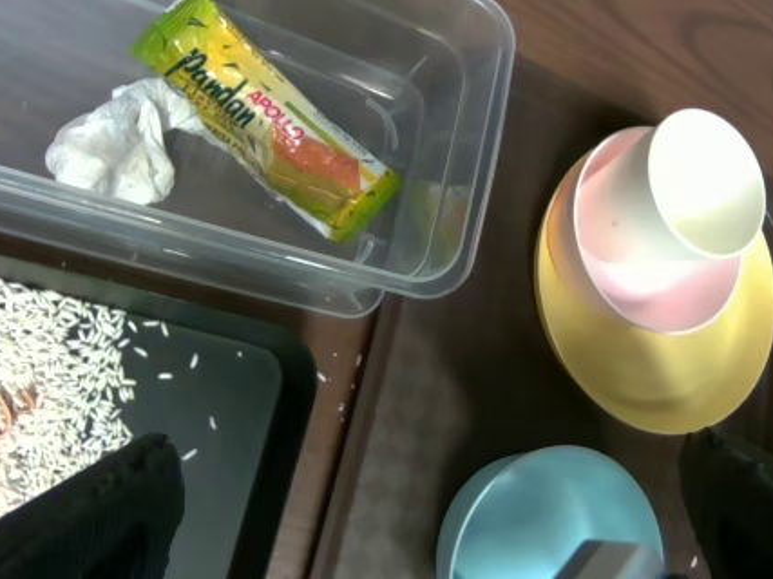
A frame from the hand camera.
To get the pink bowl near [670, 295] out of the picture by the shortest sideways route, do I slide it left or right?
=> right
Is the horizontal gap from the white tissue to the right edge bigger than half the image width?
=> yes
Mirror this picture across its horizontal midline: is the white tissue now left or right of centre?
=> left
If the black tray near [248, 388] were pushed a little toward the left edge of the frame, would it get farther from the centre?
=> yes
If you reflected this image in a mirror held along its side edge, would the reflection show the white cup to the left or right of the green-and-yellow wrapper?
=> left
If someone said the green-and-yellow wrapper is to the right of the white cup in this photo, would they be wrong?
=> yes
